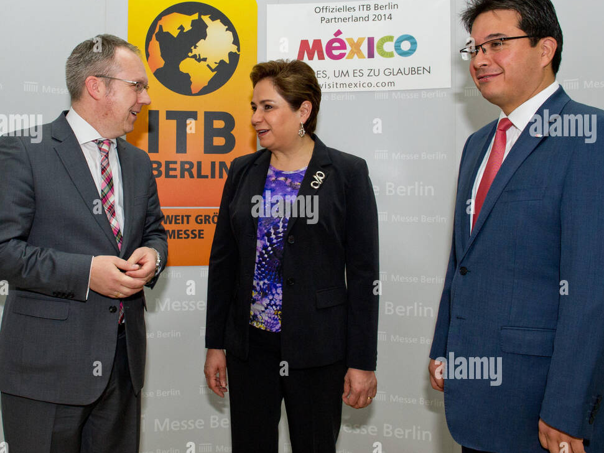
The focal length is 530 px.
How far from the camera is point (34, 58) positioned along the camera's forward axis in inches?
117

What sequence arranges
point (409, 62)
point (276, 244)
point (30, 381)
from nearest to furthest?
point (30, 381)
point (276, 244)
point (409, 62)

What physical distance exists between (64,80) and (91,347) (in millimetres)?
1872

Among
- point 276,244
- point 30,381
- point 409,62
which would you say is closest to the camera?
point 30,381

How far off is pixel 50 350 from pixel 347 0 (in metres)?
2.66

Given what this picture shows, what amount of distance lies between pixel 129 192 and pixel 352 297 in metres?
1.04

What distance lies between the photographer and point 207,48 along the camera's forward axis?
10.8 ft

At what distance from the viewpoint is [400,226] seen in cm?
335

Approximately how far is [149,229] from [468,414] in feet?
4.82

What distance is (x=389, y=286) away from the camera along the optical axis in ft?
11.0

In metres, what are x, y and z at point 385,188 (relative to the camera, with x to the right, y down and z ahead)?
(0.53, -0.24, 3.37)

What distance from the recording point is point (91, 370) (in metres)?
1.88

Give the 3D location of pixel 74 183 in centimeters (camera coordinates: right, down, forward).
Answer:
(-83, -16, 192)

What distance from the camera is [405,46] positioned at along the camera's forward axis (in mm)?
3299

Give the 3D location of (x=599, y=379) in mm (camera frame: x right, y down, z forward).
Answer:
(807, 415, 1460)

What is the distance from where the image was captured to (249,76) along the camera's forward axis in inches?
133

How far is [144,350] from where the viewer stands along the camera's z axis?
214 centimetres

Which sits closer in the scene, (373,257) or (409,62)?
(373,257)

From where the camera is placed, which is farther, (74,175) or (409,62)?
(409,62)

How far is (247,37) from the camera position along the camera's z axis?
3357 mm

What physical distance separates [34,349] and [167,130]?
1.76 m

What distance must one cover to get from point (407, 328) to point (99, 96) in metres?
2.23
